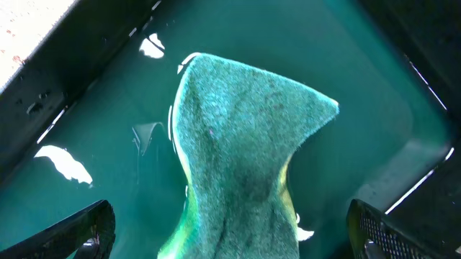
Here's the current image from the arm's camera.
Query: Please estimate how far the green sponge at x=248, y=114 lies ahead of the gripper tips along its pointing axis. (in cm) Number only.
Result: 2.5
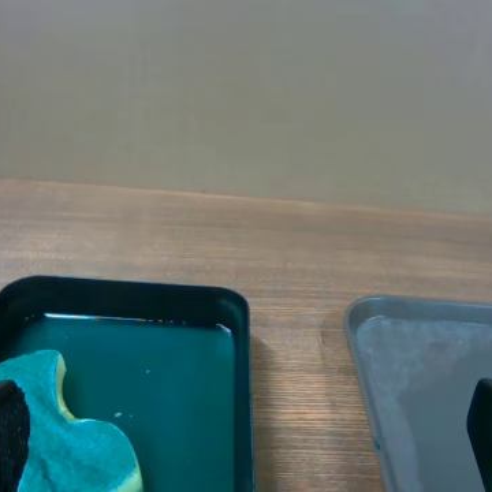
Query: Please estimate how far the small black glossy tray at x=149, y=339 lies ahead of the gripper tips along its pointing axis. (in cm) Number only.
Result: 21.0
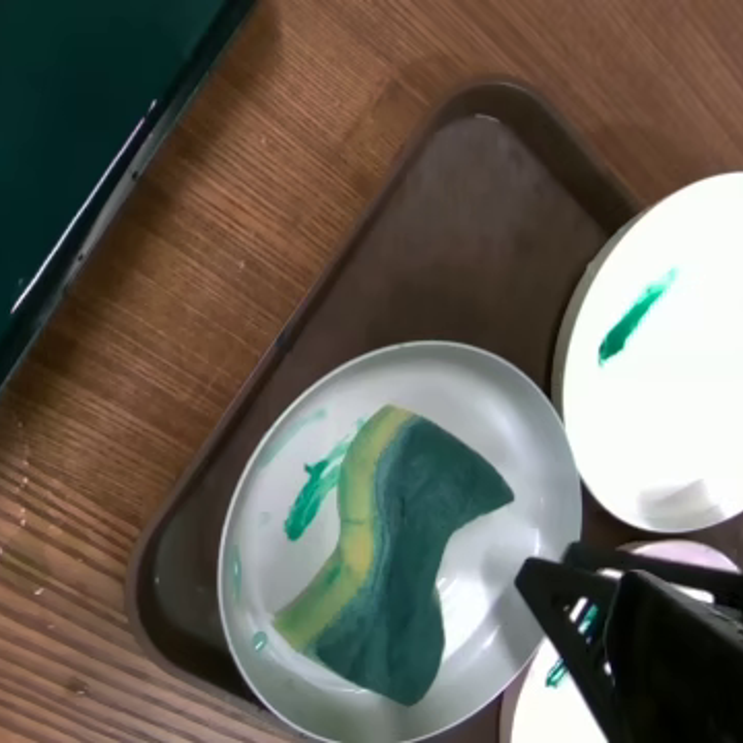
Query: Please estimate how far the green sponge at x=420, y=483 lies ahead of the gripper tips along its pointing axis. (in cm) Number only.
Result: 16.0
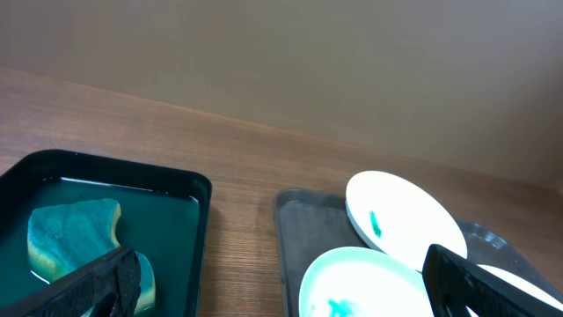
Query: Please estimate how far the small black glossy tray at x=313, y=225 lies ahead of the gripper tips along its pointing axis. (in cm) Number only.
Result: 23.4
